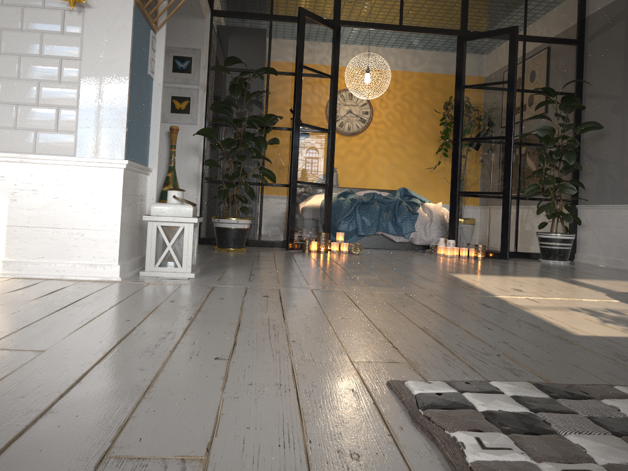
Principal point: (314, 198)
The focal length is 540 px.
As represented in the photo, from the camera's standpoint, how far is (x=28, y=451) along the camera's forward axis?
2.77ft

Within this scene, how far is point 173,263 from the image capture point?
9.62 ft

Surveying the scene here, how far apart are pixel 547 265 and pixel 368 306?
3.35m

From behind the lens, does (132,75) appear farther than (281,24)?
No

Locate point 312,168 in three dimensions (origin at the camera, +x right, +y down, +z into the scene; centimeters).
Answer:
(-2, -29, 534)

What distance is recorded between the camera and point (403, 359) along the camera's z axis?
148cm

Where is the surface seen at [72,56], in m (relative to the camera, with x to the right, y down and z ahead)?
(-1.18, -0.70, 2.66)

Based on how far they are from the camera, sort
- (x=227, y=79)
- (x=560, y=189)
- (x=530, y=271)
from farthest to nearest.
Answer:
(x=227, y=79)
(x=560, y=189)
(x=530, y=271)

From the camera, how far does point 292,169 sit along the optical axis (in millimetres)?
5094

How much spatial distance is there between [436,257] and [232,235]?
6.59ft

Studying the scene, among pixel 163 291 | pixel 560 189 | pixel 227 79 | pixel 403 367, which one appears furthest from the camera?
pixel 227 79

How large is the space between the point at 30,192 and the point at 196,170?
8.84 feet

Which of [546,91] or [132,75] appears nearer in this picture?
[132,75]

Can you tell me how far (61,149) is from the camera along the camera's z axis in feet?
8.67

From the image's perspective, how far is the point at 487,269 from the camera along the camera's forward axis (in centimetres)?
428

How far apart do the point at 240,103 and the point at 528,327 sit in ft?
13.4

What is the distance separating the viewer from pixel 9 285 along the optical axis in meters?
2.37

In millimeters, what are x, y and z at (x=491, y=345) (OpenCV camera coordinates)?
(555, 460, 1696)

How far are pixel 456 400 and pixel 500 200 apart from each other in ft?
15.0

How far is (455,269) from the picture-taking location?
4.15 meters

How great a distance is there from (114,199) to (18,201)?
45 centimetres

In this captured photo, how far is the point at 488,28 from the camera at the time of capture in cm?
577
